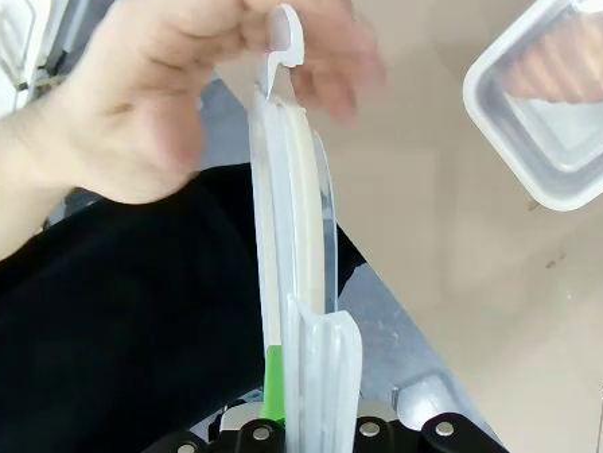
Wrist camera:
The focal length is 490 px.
Q1. camera-to-point [557, 116] minus camera-to-point [588, 3]?
A1. Roughly 7.8 centimetres

Q2. Checking: how far is point [15, 15] from my camera right now?
A2. Roughly 73.8 centimetres

Q3. Say which is more distant from the camera: point [408, 273] or point [67, 306].
A3. Point [408, 273]

